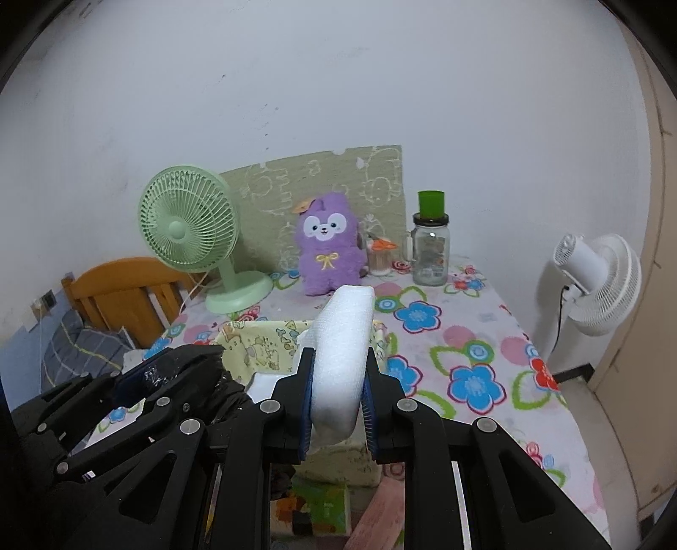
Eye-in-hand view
estimated depth of the spot at x=171, y=94	0.437 m
the spot at x=337, y=190 observed depth	0.569 m
the spot at x=418, y=145 depth (from camera)	0.501 m
depth of the spot at x=323, y=253	0.513 m
farther object (the spot at x=170, y=132 | the spot at x=350, y=292)	the spot at x=170, y=132
the spot at x=337, y=190 to the spot at x=350, y=292 straight line	0.506 m
